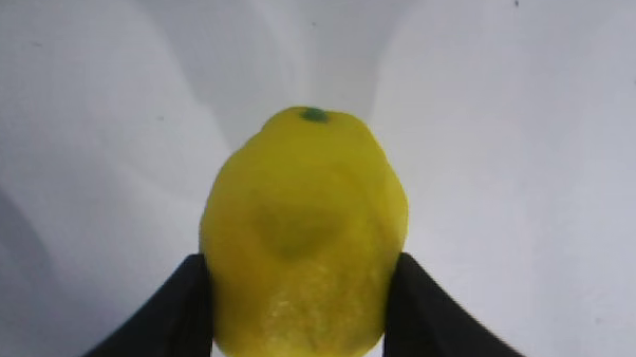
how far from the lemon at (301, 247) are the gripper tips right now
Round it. 2 cm
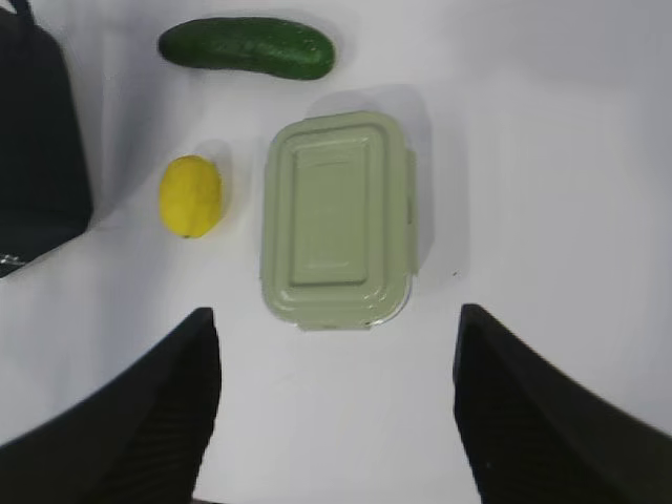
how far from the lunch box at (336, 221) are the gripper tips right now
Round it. 22 cm
